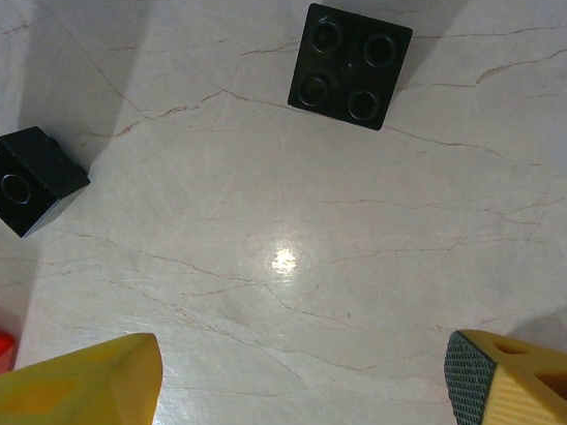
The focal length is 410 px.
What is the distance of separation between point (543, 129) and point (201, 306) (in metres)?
0.162

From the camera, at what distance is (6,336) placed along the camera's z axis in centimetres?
23.4

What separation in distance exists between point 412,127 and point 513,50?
0.040 metres

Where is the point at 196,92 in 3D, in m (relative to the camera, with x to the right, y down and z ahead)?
(-0.033, -0.046, 0.156)

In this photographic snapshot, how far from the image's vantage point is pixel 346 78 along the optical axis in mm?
123

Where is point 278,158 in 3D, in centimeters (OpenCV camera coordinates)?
(-0.2, -2.1, 16.0)

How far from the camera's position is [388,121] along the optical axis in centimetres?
14.5

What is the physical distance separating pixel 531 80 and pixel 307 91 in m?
0.075

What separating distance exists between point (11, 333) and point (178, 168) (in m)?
0.155

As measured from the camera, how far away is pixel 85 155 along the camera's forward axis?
17.7 centimetres

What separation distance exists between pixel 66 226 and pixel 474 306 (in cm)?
18.8

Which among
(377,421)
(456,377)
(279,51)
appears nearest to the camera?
(456,377)

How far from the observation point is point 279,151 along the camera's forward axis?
15.8cm

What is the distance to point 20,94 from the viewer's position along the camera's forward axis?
172 millimetres

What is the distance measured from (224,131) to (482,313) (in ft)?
0.430

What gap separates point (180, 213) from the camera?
180 mm

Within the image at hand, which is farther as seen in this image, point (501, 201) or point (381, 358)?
point (381, 358)

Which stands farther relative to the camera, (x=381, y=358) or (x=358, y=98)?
(x=381, y=358)

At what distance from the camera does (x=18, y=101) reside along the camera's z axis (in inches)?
6.83

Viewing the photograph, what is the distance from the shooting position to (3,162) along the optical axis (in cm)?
15.9

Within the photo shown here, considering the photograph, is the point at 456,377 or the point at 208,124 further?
the point at 208,124

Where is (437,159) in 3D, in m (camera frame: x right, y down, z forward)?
(0.057, -0.019, 0.147)

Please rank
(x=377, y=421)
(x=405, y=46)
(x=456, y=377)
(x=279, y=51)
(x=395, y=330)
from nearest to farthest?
(x=456, y=377), (x=405, y=46), (x=279, y=51), (x=395, y=330), (x=377, y=421)
